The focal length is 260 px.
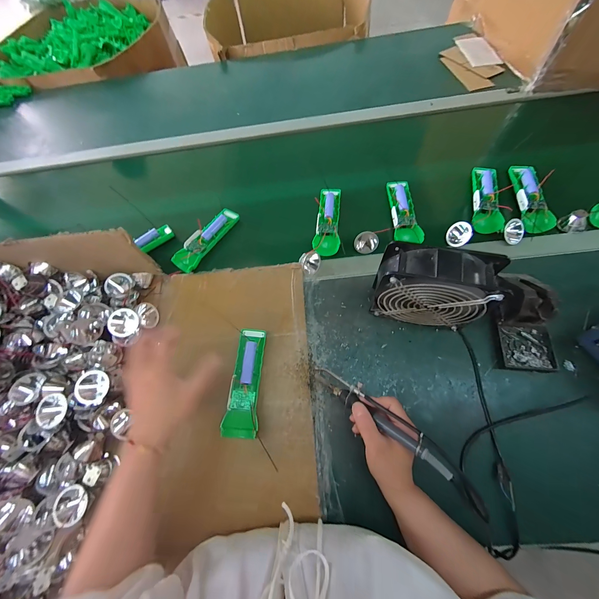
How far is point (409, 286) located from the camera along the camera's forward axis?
0.335 meters

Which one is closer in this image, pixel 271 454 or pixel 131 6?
pixel 271 454

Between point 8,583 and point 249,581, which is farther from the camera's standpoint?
point 8,583

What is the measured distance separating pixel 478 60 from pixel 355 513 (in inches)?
38.44

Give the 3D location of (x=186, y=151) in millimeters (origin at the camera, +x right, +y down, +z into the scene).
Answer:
(-306, -401, 712)

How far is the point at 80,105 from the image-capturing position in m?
0.803

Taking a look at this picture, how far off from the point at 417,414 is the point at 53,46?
147.5cm

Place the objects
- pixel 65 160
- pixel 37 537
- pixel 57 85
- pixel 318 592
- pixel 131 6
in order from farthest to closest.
pixel 131 6 > pixel 57 85 > pixel 65 160 > pixel 37 537 > pixel 318 592

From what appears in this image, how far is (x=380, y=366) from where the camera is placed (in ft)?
1.361

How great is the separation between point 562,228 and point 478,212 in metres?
0.134

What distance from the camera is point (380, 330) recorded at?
17.27 inches

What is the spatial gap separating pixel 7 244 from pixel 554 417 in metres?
0.848

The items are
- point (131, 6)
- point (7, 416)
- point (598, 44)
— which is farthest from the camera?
point (131, 6)

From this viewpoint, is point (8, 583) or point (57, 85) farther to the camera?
point (57, 85)

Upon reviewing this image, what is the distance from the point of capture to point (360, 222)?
715 millimetres

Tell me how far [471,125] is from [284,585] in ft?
3.190

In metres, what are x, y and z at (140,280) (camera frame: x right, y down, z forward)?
(-0.285, -0.033, 0.469)

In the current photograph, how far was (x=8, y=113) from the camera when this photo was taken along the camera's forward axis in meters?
0.786

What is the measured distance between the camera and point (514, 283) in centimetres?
39.4

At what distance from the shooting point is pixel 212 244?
529 millimetres

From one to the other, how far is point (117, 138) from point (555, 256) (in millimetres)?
1099

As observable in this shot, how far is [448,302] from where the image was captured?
34.6 cm

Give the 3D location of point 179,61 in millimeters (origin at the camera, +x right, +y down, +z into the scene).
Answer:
(-461, -914, 1008)
